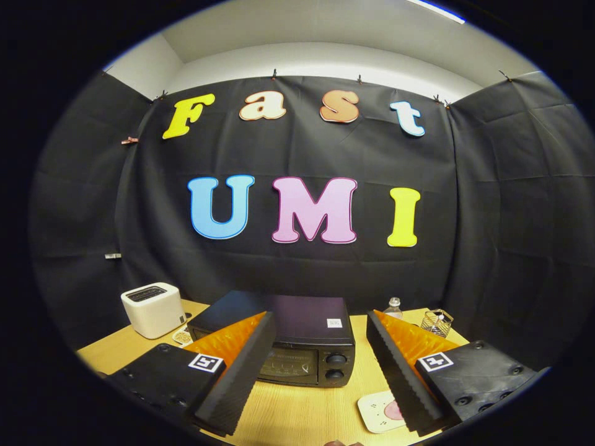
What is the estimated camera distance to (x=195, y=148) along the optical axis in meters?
0.867

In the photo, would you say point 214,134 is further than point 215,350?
Yes

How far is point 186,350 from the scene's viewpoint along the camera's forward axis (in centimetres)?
6.7

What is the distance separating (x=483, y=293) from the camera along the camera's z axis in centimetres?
62.5

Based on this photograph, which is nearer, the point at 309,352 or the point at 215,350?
the point at 215,350

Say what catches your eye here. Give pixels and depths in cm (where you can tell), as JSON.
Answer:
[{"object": "clear bottle", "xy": [393, 306]}, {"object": "white slot toaster", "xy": [154, 308]}, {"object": "black toaster oven", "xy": [296, 337], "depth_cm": 30.4}, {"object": "small wire basket", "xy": [437, 323]}, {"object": "wooden table", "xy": [303, 409]}, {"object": "small patterned dish", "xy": [183, 337], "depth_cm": 46.2}]

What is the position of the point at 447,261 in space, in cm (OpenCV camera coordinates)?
(78.5, 23.0, 84.3)

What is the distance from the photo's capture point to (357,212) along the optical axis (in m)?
0.847

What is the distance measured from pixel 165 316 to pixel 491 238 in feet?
4.627

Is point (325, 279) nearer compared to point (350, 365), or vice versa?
point (350, 365)

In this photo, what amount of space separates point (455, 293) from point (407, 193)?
69.3 cm

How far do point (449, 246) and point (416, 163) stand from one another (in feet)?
1.729

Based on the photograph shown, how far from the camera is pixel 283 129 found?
86.5 cm

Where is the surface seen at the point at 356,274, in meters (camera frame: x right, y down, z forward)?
(0.256, 0.260, 0.836)

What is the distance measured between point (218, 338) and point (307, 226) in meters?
0.762

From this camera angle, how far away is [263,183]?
0.860 metres

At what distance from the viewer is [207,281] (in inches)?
33.13

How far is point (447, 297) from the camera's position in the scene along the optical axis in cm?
83.3
